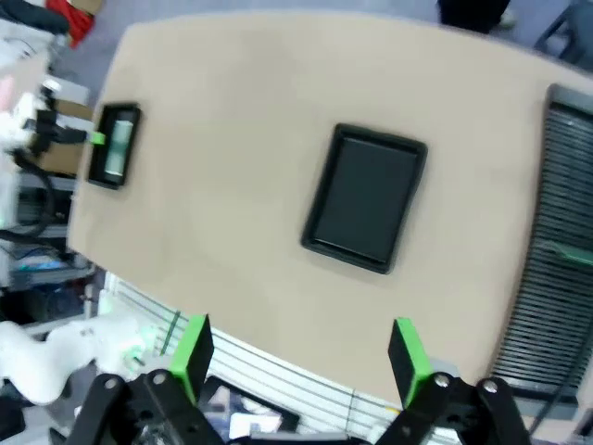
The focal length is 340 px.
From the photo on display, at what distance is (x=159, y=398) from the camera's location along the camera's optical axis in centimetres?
8.2

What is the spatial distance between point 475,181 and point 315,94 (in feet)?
0.94

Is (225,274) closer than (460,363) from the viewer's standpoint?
No

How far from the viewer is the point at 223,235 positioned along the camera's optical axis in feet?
1.85

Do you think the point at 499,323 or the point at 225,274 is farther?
the point at 225,274

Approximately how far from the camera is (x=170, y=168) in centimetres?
60.1

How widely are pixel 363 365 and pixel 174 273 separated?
37.9 cm

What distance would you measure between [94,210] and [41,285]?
5.905 feet

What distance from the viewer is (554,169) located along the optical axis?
369 millimetres

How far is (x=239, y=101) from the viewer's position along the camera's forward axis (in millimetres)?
553

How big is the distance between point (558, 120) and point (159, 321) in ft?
3.08

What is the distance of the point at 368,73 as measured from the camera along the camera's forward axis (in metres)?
0.48

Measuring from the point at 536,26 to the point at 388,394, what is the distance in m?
1.74

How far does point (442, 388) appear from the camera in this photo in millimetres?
87

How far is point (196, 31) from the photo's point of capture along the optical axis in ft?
1.94

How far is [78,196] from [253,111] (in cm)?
51.3

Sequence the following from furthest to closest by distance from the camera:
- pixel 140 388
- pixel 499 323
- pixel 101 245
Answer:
pixel 101 245, pixel 499 323, pixel 140 388

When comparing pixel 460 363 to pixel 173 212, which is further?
pixel 173 212

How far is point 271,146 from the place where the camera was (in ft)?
1.75

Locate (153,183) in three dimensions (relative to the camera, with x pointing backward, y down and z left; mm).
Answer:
(-617, -96, 286)

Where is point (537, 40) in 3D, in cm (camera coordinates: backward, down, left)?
(-103.9, -87.6, -110.8)

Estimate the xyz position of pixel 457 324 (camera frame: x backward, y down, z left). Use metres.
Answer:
(-0.440, 0.138, -0.239)

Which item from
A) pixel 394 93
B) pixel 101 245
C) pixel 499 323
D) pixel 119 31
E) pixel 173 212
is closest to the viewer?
pixel 499 323
